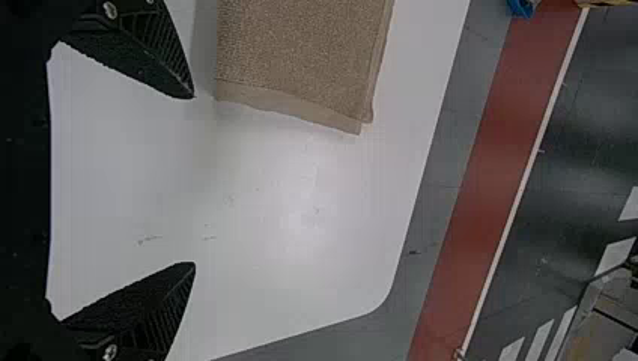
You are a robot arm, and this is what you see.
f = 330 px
- Compute the depth of the surface at x=125, y=217 in camera coordinates. (Unit: cm)
- 24.5 centimeters
- Looking at this photo, what's the depth of the surface at x=366, y=340? (Unit: cm)
- 195.1 centimeters
- distance from camera to the surface at x=241, y=187? (Unit: cm)
- 29.3 centimeters
- Does the gap between the lens and the surface at x=185, y=48 exceed 10 centimeters?
- yep
